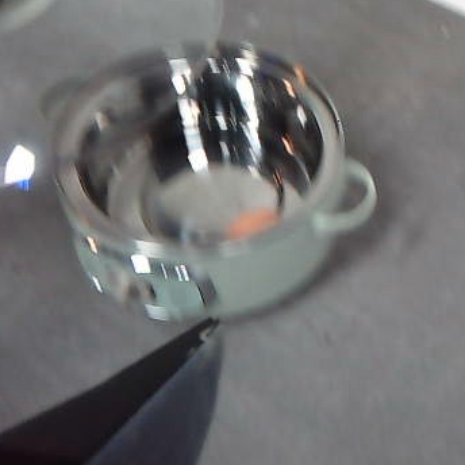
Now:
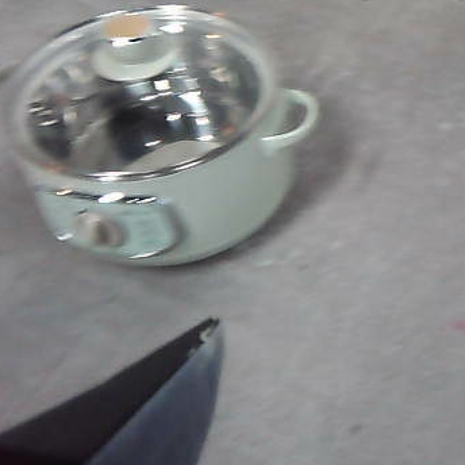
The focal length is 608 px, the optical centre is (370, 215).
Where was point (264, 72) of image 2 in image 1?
[330, 141]
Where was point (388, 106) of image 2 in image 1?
[445, 166]
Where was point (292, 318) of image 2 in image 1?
[308, 399]
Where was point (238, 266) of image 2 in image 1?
[262, 328]
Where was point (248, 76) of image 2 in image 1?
[307, 134]
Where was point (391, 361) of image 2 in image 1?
out of view
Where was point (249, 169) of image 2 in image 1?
[292, 246]
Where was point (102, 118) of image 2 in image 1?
[150, 145]
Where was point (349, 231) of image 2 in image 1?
[381, 309]
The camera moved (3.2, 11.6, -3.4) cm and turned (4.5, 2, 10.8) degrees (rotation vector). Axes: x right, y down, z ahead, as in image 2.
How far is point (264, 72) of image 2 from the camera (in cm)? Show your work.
In image 1: (330, 141)
Lens distortion: small
Without the rotation = (330, 141) rotated by (-4.5, -2, -10.8) degrees = (300, 199)
Shift in y = 199 - 72 = 127 px
Pixels from centre = 199 - 215 = -16 px
Depth = (focal length × move down - pixels from centre × move ahead) / shift = (608 × 11.6 - (-16) × (-3.4)) / 127 = (7052.8 - 54.4) / 127 = 6998.4 / 127 = 55.1 cm
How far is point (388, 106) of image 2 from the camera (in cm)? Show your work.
In image 1: (445, 166)
Lens distortion: small
Without the rotation = (445, 166) rotated by (-4.5, -2, -10.8) degrees = (417, 203)
Shift in y = 203 - 106 = 97 px
Pixels from centre = 203 - 215 = -12 px
Depth = (focal length × move down - pixels from centre × move ahead) / shift = (608 × 11.6 - (-12) × (-3.4)) / 97 = (7052.8 - 40.8) / 97 = 7012 / 97 = 72.3 cm
